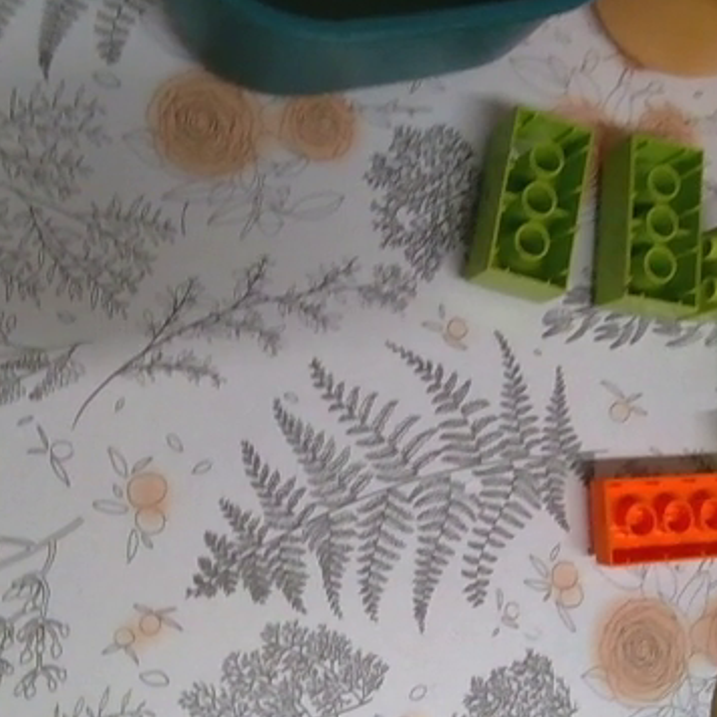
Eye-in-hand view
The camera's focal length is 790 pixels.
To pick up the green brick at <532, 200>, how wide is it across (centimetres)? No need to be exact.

4 centimetres.

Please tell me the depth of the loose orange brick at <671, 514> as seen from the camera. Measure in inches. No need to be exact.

12 inches.

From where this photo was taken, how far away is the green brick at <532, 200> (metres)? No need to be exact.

0.29 metres.

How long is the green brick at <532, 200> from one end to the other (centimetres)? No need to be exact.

7 centimetres.

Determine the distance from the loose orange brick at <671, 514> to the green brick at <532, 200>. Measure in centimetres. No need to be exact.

13 centimetres.

